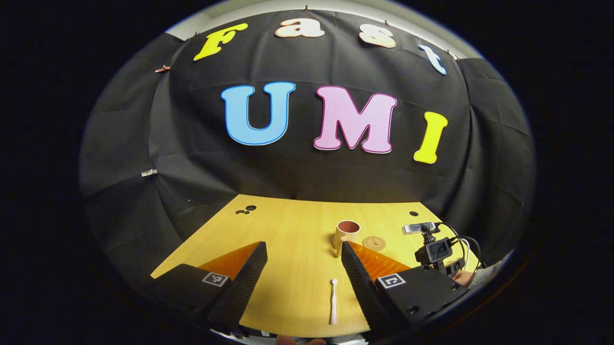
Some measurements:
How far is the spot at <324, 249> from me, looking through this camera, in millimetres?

About 449 millimetres

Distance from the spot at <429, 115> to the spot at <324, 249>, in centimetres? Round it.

About 84 centimetres

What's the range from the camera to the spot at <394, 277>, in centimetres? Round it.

About 7 centimetres

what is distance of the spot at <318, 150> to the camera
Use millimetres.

About 650 millimetres

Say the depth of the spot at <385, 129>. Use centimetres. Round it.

About 59 centimetres

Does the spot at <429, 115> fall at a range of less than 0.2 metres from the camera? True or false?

False

